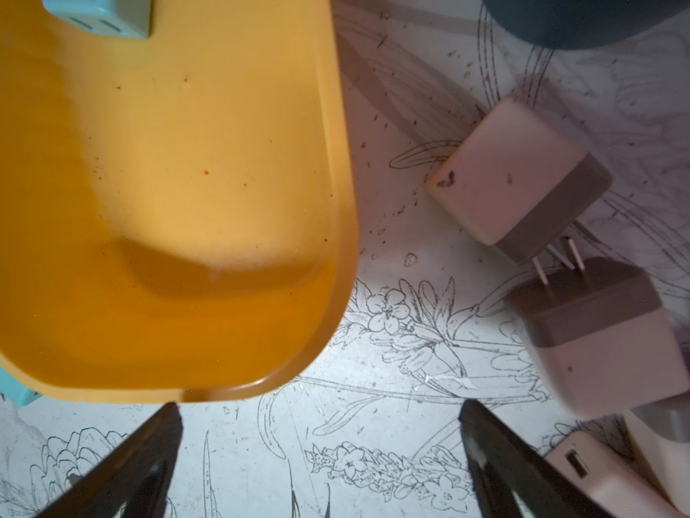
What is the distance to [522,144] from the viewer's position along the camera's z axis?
0.347ft

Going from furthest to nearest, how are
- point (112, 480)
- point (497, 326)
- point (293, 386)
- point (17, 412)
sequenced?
point (17, 412) → point (293, 386) → point (497, 326) → point (112, 480)

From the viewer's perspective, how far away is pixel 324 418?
0.537ft

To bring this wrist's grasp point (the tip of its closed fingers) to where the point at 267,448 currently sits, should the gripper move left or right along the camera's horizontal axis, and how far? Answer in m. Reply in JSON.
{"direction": "left", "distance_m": 0.040}

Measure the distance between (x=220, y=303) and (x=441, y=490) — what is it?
5.92 inches

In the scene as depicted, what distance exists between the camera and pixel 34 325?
115 millimetres

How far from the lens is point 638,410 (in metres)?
0.12

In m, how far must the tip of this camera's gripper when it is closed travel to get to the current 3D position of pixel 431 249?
0.09

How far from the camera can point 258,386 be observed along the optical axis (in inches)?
3.52

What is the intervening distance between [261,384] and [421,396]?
95mm

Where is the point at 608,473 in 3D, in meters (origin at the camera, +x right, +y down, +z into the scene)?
(0.102, 0.078, 0.123)

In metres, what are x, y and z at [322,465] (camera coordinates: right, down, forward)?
(-0.014, 0.111, 0.169)

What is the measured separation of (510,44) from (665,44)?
0.05 metres

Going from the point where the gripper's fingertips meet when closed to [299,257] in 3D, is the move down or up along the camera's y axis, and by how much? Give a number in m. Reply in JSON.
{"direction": "up", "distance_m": 0.050}

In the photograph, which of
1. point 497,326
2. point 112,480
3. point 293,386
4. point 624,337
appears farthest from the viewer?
point 293,386

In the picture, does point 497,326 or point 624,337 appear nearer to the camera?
point 624,337

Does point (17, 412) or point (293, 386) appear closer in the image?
point (293, 386)

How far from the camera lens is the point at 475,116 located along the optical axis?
12.9 cm

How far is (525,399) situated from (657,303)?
65 millimetres

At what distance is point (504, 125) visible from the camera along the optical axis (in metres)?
0.11

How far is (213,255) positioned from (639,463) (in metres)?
0.22

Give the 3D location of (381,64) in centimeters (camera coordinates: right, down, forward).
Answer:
(1.6, -8.1, 13.1)

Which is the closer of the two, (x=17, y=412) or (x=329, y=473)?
(x=329, y=473)

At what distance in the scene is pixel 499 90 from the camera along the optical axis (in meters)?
0.13

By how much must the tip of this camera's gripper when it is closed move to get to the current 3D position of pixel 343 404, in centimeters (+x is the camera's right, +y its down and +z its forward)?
(0.6, 2.5, 6.5)

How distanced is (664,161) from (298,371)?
0.16m

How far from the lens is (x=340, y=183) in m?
0.08
